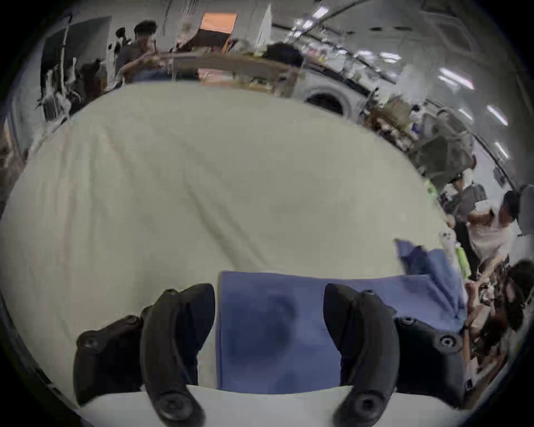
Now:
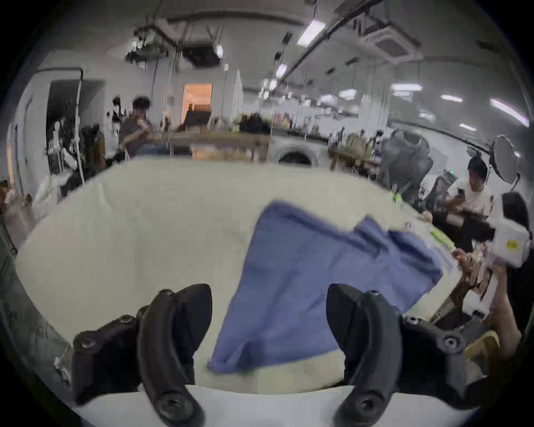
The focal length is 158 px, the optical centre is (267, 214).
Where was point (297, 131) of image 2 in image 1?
[334, 71]
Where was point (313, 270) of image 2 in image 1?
hidden
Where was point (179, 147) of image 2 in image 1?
[184, 70]
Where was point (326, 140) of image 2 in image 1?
[366, 92]
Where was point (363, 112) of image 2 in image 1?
[403, 81]
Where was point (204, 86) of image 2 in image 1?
[227, 16]
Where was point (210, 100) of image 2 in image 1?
[232, 29]
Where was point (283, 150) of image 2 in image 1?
[313, 89]
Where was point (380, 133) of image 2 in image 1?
[417, 108]
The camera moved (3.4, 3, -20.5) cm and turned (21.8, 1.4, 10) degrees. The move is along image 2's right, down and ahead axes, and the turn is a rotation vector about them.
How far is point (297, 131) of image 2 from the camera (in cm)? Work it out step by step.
Same point in image 1: (334, 71)
Lens distortion: too large to triangulate
Depth ≈ 129.5 cm
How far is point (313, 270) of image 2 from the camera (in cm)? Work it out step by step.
Same point in image 1: hidden, so can't triangulate
Depth ≈ 29.2 cm
